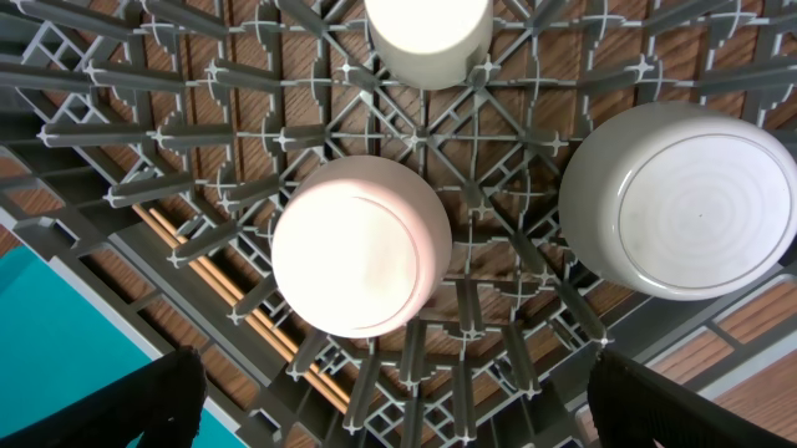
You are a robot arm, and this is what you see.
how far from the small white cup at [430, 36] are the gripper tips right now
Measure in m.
0.149 meters
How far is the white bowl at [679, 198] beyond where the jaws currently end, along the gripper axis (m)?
0.122 meters
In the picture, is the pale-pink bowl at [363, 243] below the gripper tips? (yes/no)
no
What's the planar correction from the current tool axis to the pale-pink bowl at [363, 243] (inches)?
left 0.7 inches; down 1.4 inches
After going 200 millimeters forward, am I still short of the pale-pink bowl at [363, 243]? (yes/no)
no
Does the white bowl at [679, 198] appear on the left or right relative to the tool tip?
right
